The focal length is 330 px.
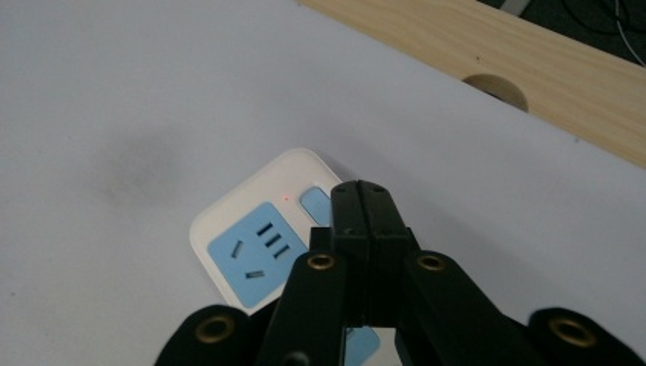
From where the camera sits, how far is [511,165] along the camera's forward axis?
18.0 cm

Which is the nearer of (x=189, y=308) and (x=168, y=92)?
(x=189, y=308)

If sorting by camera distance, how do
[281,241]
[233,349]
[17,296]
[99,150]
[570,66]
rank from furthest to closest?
[570,66], [99,150], [17,296], [281,241], [233,349]

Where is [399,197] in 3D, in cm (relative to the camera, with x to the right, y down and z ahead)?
(4.1, 0.8, 17.7)

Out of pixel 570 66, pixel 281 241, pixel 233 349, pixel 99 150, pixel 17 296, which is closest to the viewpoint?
pixel 233 349

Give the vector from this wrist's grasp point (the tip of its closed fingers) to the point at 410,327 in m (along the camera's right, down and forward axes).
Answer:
(0.010, 0.024, -0.042)

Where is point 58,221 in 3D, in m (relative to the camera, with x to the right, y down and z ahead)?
(-0.146, 0.022, 0.182)

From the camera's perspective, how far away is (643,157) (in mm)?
201

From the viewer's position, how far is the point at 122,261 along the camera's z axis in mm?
171

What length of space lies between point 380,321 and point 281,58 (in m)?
0.18

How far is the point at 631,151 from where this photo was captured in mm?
203

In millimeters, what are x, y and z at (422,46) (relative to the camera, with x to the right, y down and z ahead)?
(74, -101, 244)

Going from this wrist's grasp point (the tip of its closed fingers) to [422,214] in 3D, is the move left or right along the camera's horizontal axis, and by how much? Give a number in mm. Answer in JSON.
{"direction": "right", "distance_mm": 43}

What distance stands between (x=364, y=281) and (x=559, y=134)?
172 mm

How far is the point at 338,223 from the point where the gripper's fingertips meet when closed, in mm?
30

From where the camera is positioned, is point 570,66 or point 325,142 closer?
point 325,142

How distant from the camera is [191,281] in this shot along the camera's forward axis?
6.47 inches

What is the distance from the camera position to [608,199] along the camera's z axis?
170 millimetres

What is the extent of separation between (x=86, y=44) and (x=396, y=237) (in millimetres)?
268

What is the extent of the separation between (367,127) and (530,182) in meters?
0.09

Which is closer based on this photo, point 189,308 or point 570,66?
point 189,308

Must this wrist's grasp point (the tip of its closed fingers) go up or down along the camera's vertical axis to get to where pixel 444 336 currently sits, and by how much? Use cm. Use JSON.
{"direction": "down", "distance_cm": 1.9}

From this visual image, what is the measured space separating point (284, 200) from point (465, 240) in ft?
0.31

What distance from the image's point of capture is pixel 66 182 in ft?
0.63

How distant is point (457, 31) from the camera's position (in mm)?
248

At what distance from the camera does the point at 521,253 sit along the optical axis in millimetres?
162

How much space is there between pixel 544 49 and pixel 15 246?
14.03 inches
